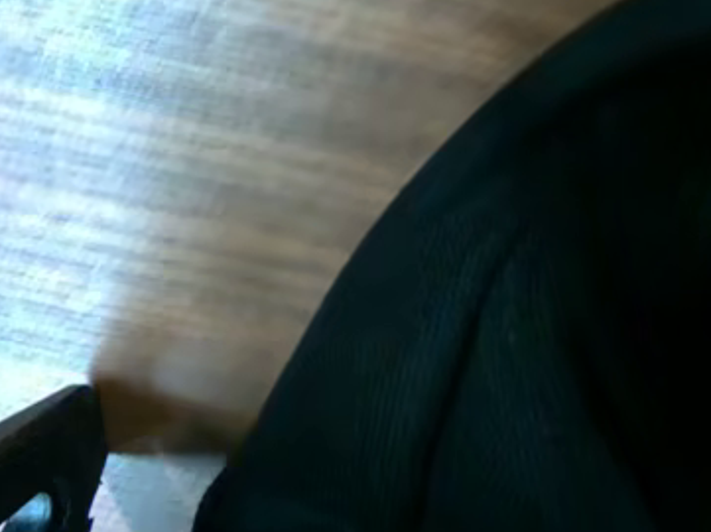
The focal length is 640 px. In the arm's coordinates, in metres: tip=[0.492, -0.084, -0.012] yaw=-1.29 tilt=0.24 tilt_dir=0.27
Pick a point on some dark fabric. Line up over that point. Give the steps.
Dark fabric: pixel (684, 306)
Where the gripper would land: (410, 418)
Gap right in the picture ~ 0.039 m
Gap up in the picture ~ 0.019 m
Picture right, in the arm's axes = (cos(yaw), sin(yaw)) = (cos(-1.29), sin(-1.29)) = (0.277, -0.961)
Picture up, in the arm's axes = (-sin(yaw), cos(yaw)) = (0.961, 0.277)
Move = gap right * picture right + gap up * picture up = 0.039 * (0.277, -0.961) + 0.019 * (0.961, 0.277) = (0.029, -0.032) m
Target = tip + move = (0.492, -0.084) + (0.029, -0.032) = (0.521, -0.116) m
Length of the move = sqrt(0.029**2 + (-0.032)**2) = 0.043 m
Lined up to begin with (within 0.02 m)? 0.043 >= 0.02, so no
